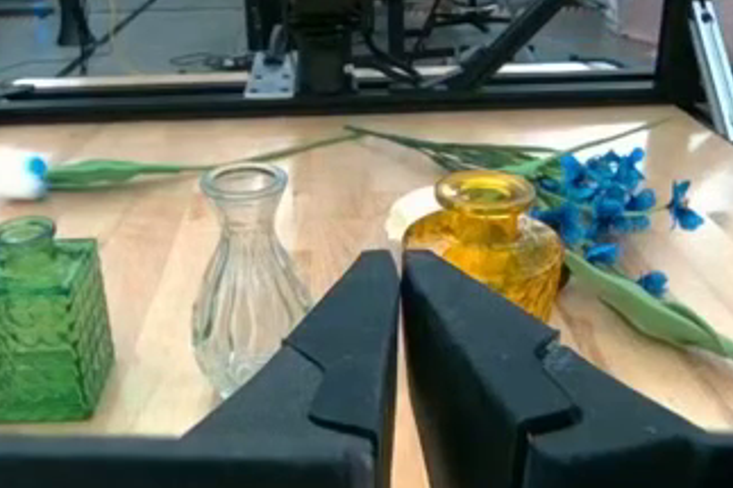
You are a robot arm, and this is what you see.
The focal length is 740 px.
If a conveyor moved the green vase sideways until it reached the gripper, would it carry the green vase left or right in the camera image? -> Right.
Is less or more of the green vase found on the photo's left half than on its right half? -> More.
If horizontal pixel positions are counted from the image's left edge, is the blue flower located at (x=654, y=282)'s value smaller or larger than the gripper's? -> Larger.
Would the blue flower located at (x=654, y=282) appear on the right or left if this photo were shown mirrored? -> Left.
